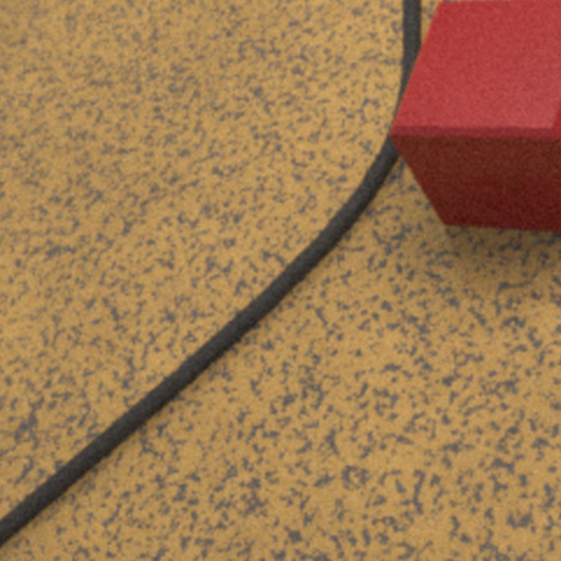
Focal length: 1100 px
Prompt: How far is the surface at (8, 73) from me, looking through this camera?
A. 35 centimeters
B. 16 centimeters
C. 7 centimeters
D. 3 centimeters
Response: A

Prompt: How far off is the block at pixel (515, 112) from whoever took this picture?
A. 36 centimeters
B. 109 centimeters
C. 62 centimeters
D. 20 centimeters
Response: D

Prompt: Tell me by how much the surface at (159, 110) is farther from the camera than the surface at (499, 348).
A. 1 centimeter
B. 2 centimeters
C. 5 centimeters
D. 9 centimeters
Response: D

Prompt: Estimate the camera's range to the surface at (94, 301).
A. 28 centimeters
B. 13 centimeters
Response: A

